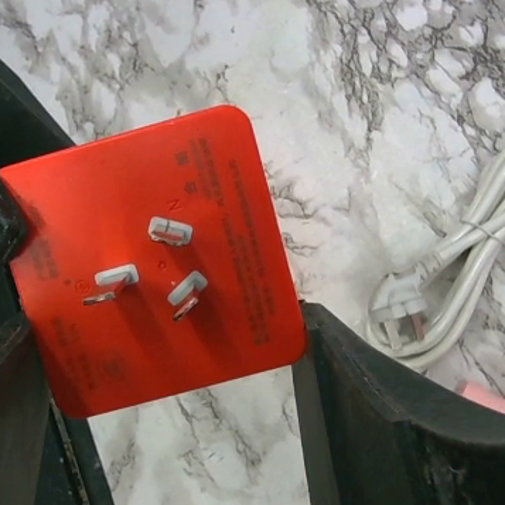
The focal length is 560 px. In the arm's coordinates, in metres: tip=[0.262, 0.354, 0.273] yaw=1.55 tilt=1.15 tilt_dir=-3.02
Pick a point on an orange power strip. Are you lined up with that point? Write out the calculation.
Orange power strip: pixel (153, 273)
Where the gripper would land if lowered straight down: (184, 314)
Error right in the image ~ 0.004 m
Error up in the image ~ 0.005 m
Image right, in the arm's axes = (cos(yaw), sin(yaw)) = (cos(1.55), sin(1.55)) = (0.021, 1.000)
Image up, in the arm's axes = (-sin(yaw), cos(yaw)) = (-1.000, 0.021)
Move = error right * image right + error up * image up = 0.004 * (0.021, 1.000) + 0.005 * (-1.000, 0.021) = (-0.005, 0.004) m
New position = tip + move = (0.262, 0.354) + (-0.005, 0.004) = (0.257, 0.358) m
Distance to move = sqrt((-0.005)**2 + 0.004**2) = 0.006 m
Lined up (within 0.02 m)? 0.006 < 0.02, so yes
